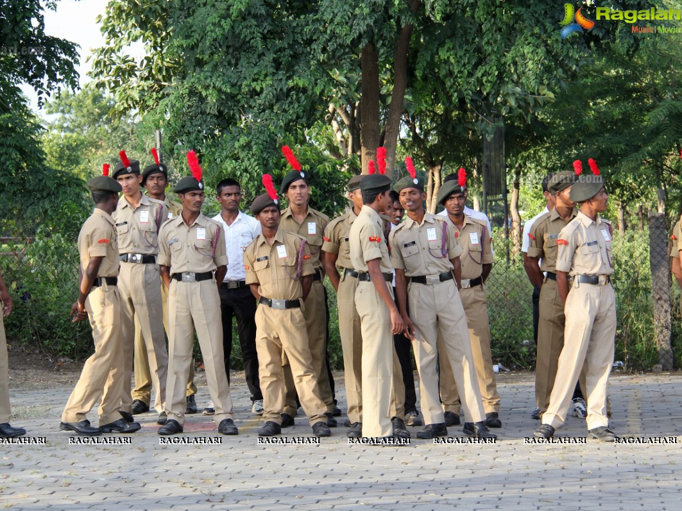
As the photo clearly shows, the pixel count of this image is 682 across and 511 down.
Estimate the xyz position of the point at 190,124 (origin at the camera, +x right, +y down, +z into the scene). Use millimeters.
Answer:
(-2610, -2287, 30276)

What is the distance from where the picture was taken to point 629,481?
11838 millimetres

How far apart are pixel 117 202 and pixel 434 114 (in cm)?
2588

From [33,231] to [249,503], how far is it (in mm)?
15552

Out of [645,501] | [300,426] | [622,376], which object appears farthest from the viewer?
[622,376]

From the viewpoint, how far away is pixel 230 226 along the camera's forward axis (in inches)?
712

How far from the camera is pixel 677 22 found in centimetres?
3954

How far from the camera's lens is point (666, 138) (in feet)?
127

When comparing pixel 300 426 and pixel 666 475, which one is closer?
pixel 666 475

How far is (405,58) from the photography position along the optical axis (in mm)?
32899

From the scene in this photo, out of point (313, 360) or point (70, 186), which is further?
point (70, 186)

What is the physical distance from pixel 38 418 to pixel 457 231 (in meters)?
4.50

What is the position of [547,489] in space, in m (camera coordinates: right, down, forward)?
(1.35, 1.53, 11.42)

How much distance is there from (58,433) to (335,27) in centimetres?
1436

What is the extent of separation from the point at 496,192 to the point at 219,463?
2885 centimetres

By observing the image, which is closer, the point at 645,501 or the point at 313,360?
the point at 645,501

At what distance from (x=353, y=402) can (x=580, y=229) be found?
99.7 inches

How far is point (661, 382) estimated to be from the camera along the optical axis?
20723 mm

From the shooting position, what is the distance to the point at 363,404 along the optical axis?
1450cm

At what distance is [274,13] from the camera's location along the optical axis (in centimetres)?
3097

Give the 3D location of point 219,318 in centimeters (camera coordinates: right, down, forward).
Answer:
(-109, 56, 1554)

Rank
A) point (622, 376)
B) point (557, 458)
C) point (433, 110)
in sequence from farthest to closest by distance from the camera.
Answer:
point (433, 110), point (622, 376), point (557, 458)

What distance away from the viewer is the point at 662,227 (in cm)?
2202
